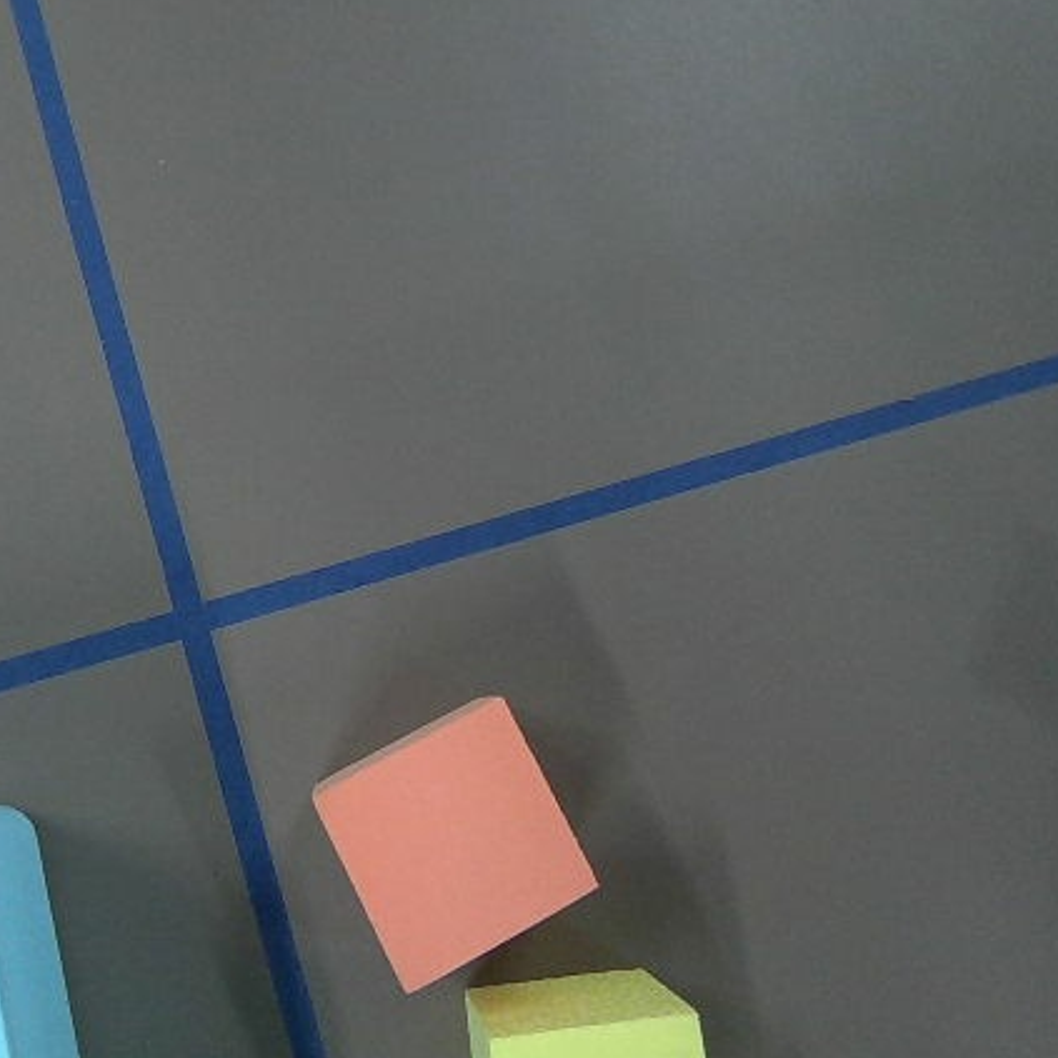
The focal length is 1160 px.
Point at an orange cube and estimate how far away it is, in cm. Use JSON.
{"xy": [458, 851], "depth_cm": 33.0}
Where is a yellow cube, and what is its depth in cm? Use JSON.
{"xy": [604, 1036], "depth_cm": 32.5}
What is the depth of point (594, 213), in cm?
42.7
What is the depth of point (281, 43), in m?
0.43
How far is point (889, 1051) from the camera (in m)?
0.38
